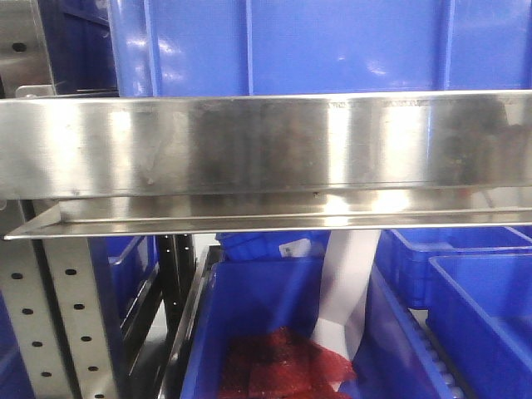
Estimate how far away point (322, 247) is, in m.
0.943
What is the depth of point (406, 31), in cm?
28.7
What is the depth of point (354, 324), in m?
0.898
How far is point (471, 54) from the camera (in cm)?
29.4
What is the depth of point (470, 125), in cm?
29.0
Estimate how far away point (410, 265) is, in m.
1.014
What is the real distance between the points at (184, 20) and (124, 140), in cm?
9.2
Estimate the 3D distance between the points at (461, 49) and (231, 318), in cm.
77.7
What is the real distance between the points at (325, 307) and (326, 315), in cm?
1.9
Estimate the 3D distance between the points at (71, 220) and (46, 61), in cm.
16.7
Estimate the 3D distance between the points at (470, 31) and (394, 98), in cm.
7.4
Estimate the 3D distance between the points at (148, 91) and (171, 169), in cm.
5.8
